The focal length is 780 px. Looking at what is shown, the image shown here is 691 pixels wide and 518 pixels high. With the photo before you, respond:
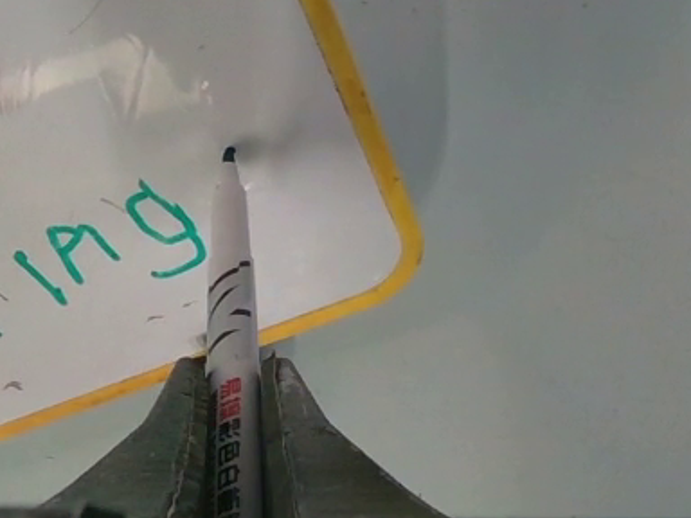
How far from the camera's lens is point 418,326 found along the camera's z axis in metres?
0.243

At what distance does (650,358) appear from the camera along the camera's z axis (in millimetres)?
233

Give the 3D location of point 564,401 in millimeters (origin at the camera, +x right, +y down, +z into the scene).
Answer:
(63, 42, 235)

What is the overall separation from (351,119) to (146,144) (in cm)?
4.7

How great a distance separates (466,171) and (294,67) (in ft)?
0.296

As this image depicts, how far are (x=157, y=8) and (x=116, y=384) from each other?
0.115m

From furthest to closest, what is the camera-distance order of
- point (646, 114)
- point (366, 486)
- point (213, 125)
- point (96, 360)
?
point (646, 114) > point (96, 360) > point (213, 125) > point (366, 486)

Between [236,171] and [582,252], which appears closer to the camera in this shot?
[236,171]

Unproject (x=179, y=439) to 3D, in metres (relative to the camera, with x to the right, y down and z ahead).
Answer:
(-0.021, 0.023, 0.096)

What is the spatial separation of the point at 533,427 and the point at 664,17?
0.409ft

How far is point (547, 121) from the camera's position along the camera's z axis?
0.241 metres

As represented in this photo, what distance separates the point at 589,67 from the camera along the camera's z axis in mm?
240

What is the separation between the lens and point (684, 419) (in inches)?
9.06

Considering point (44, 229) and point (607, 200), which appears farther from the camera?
point (607, 200)

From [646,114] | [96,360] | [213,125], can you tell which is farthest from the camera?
[646,114]

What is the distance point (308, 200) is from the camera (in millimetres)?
191

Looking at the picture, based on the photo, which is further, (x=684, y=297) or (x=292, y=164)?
(x=684, y=297)

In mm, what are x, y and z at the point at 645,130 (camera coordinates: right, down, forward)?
(85, -37, 237)

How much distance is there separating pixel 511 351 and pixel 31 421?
0.147 meters

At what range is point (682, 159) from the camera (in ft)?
0.769

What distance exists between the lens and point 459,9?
24.7 centimetres

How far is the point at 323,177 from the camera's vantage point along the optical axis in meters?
0.187

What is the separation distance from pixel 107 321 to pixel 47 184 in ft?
0.152
